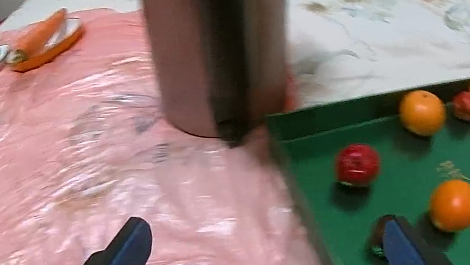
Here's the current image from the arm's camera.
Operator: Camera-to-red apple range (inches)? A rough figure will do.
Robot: 8
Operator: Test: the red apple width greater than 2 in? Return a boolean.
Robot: False
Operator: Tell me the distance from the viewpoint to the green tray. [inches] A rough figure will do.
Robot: 10
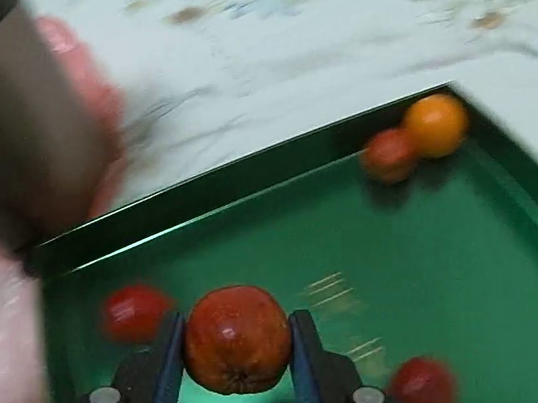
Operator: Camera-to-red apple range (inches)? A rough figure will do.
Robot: 4
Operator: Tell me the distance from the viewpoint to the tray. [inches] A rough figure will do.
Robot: 8
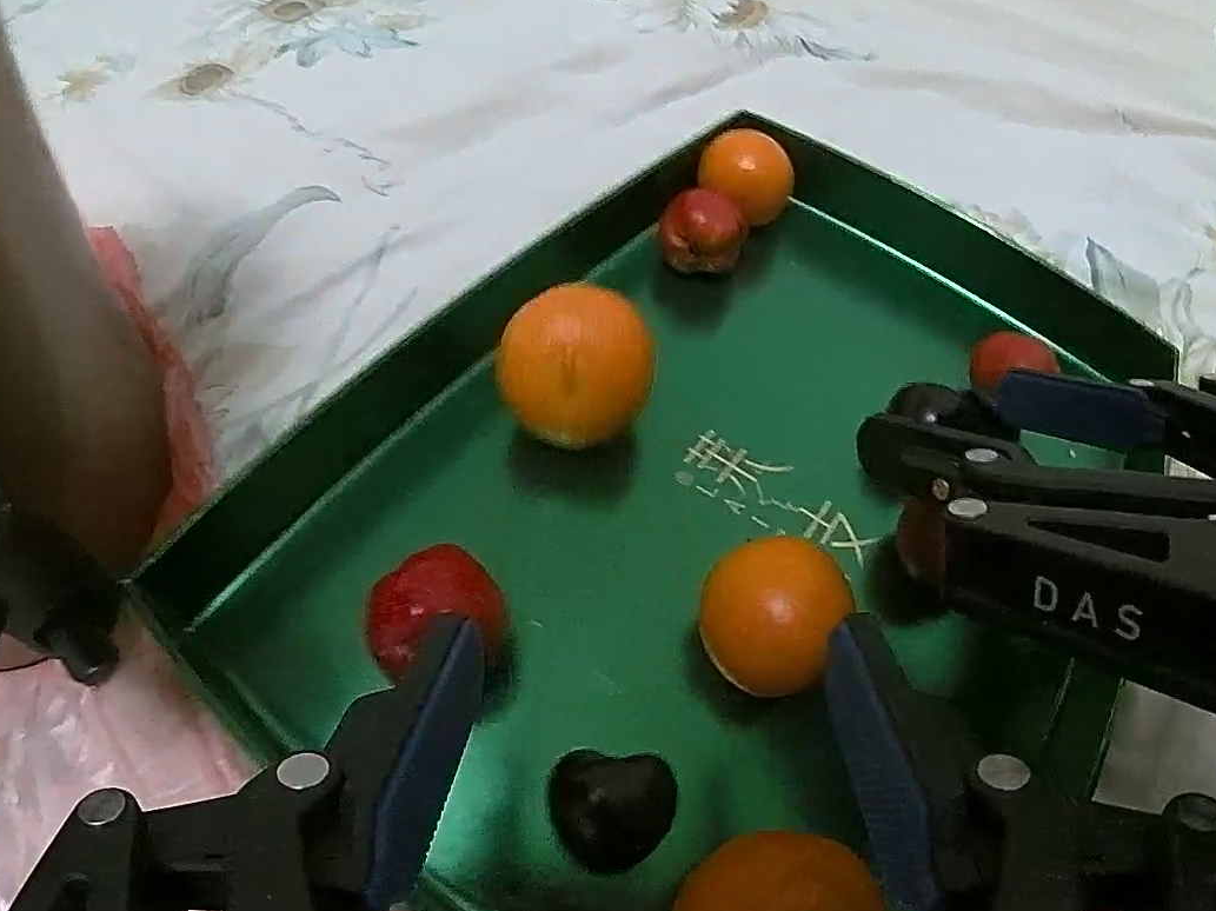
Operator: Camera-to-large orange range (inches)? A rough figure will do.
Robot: 7
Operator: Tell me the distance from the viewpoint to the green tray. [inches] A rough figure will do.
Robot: 8
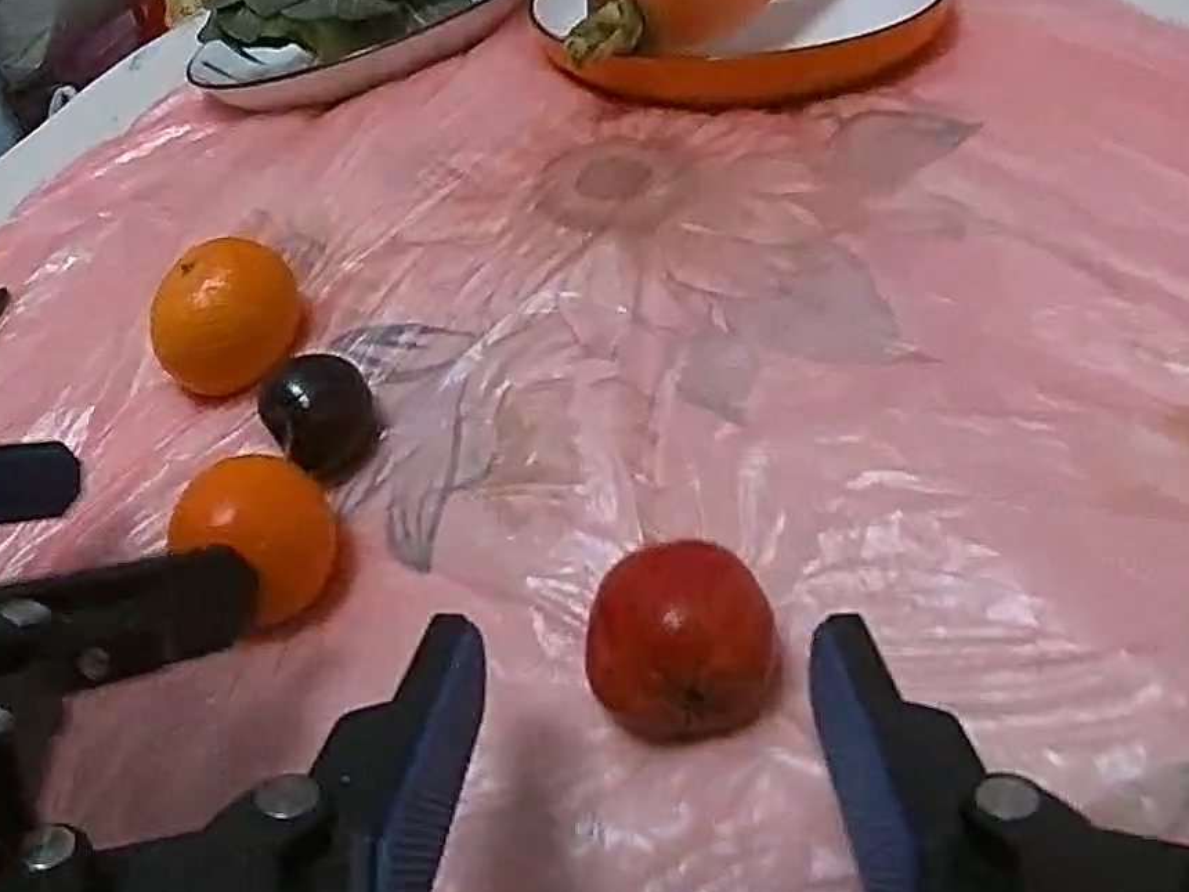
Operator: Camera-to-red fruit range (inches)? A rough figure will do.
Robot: 5
